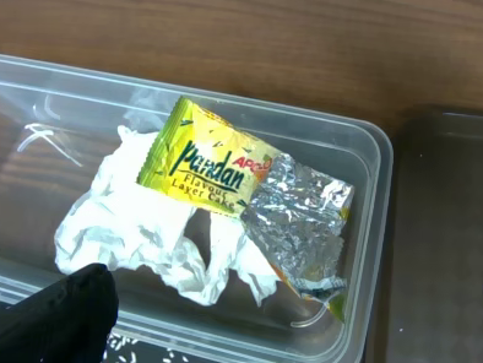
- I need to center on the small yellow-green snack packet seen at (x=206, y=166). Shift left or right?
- left
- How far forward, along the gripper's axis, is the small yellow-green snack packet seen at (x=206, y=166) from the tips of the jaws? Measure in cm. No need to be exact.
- 14 centimeters
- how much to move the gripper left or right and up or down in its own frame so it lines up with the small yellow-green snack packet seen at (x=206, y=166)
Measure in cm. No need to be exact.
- 6 centimeters left; 5 centimeters down
